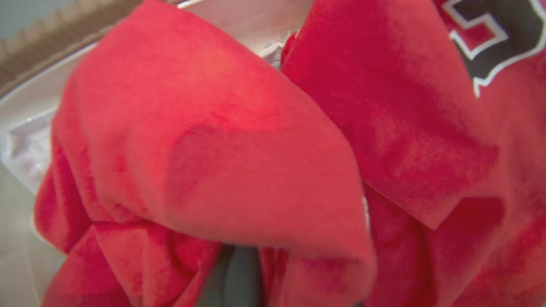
Could you work out the distance between the point at 468,99 and the point at 447,57? Give it in m. Format: JSON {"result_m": 0.017}
Find the distance between the point at 496,178 and the camera. Give it in m. Format: JSON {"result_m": 0.073}
Give the 3D distance separating the point at 437,65 and the point at 496,178. Give it in m. Format: JSON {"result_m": 0.047}
From where this photo was taken, how far away is the point at 447,57? Give it in m. Format: JSON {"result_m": 0.070}
Give me the depth of the point at 437,65. Give it in m. Format: JSON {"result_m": 0.070}
